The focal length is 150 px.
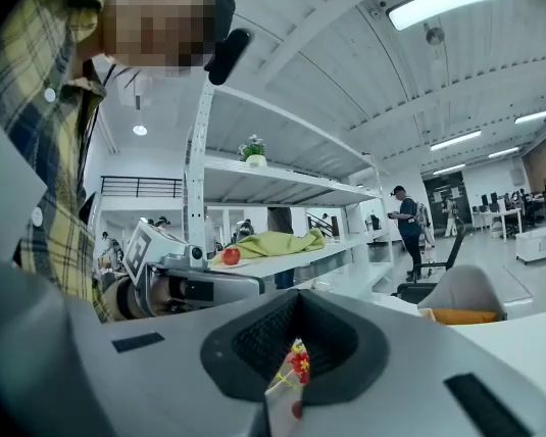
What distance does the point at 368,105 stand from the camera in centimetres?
179.1

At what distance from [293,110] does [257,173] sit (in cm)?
177.3

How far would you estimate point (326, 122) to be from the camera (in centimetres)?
225.2

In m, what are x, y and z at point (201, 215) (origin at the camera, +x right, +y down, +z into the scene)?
(-0.237, -0.008, 0.501)

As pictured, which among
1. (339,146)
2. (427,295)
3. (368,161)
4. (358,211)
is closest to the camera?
(427,295)

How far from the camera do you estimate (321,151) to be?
1.33 m

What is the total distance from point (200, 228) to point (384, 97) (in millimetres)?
2809

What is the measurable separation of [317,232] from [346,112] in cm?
229.3

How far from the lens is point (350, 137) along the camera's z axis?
8.234 ft

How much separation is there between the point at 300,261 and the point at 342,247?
367mm

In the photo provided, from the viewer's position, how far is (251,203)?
1.28 m

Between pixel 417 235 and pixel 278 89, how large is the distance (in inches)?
129.06

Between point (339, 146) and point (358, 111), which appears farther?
point (358, 111)

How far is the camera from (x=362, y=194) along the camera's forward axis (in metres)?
1.34

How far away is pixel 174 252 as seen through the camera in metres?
0.20

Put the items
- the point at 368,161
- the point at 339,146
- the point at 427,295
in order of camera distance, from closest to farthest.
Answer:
the point at 427,295 → the point at 339,146 → the point at 368,161

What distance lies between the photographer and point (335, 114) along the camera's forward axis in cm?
208.4

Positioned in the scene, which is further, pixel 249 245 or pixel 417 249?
pixel 417 249

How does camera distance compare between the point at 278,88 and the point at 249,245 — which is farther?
the point at 278,88

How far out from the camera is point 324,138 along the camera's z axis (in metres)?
1.11

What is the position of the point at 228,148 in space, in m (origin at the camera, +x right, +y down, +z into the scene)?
(-0.369, -0.554, 1.174)

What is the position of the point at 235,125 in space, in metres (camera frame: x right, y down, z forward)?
(-0.256, -0.593, 0.905)

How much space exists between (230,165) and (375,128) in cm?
281.2
